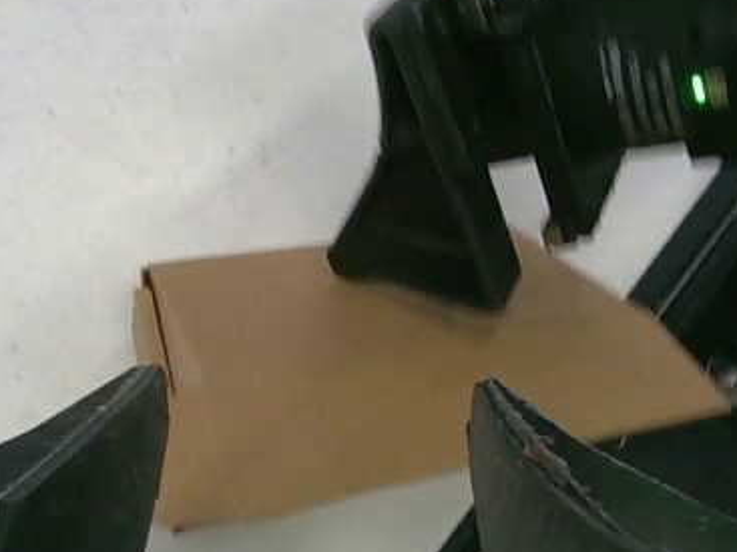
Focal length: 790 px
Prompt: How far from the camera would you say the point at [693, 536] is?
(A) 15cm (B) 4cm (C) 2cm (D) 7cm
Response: D

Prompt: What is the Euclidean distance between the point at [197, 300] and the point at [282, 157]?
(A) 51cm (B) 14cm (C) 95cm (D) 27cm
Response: B

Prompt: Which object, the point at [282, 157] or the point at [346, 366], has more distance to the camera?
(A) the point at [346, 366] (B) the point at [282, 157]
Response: B

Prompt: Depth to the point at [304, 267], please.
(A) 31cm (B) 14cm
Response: A

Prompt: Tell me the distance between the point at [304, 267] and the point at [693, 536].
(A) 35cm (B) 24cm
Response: B

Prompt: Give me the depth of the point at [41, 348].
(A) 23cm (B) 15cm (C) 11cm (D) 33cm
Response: D

